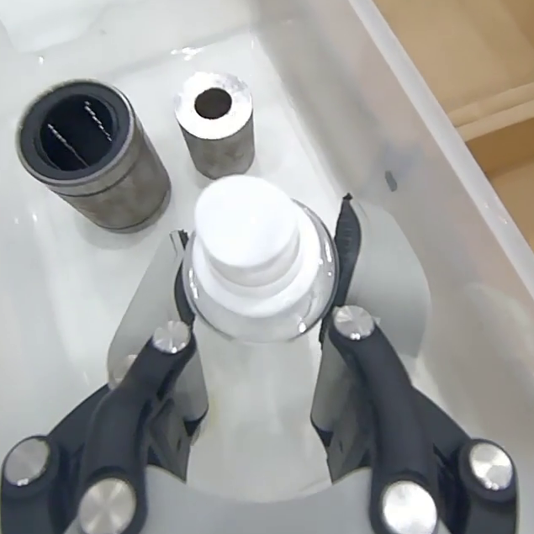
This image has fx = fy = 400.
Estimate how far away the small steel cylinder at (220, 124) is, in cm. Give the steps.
Physical size ~ 3.4 cm
Opposite edges: (180, 127), (252, 123)
Size in the image = sqrt((252 - 180)**2 + (127 - 123)**2) = 72 px
Depth = focal length * physical size / size in the image = 400 * 3.4 / 72 = 18.9 cm
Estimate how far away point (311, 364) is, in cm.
20.9
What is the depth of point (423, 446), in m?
0.066
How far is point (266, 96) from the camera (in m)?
0.253
